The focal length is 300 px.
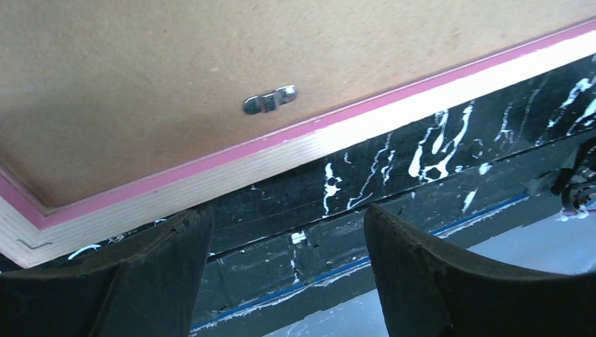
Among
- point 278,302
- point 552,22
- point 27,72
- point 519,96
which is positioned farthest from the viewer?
point 278,302

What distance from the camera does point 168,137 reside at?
0.389ft

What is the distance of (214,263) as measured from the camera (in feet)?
0.618

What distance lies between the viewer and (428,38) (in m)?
0.139

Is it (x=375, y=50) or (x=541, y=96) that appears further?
(x=541, y=96)

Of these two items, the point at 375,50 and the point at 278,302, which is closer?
the point at 375,50

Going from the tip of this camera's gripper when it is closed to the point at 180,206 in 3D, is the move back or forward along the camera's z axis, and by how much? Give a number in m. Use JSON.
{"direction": "back", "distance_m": 0.019}

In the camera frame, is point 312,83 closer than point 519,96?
Yes

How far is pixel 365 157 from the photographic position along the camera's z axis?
7.13 inches

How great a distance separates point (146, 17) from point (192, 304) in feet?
0.343

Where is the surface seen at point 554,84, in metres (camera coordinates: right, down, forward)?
(0.184, -0.061, 0.210)

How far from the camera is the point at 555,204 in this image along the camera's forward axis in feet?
1.150

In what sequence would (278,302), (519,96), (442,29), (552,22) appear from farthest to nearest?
1. (278,302)
2. (519,96)
3. (552,22)
4. (442,29)

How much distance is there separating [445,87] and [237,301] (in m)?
0.193

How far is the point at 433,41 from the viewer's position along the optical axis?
5.54 inches

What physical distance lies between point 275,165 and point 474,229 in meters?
0.256

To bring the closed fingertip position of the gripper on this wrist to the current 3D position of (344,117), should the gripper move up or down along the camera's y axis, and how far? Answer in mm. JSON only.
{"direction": "up", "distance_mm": 43}

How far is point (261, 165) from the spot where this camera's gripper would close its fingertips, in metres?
0.027

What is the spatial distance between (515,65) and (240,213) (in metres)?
0.168

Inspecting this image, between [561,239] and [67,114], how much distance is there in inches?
23.08

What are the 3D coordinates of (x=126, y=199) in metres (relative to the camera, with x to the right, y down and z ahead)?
(-0.065, 0.011, 0.118)

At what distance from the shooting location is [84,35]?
0.090m

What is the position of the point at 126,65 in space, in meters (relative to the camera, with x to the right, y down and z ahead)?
(-0.055, -0.035, 0.099)

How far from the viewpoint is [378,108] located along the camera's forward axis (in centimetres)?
14.4

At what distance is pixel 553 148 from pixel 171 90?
318 mm

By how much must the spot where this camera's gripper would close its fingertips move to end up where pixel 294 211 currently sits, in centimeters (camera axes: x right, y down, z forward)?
(0.4, 0.7, 3.6)

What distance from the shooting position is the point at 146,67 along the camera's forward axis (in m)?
0.101
